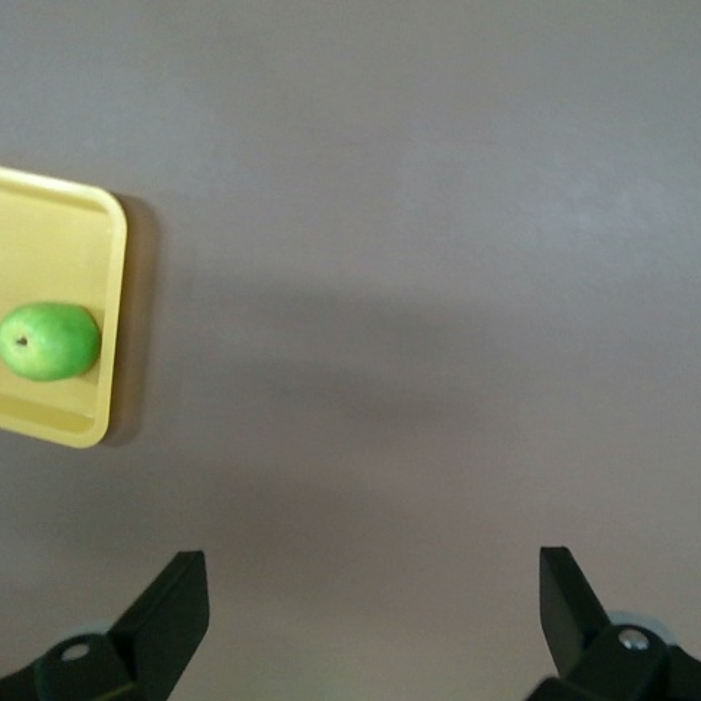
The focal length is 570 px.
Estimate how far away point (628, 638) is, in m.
0.103
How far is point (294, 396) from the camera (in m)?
0.564
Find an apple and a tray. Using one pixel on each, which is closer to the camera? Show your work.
Apple: pixel (48, 341), depth ~ 52.8 cm
Tray: pixel (28, 416), depth ~ 59.1 cm
Depths: 52.8 < 59.1
Answer: apple
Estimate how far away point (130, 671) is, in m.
0.110
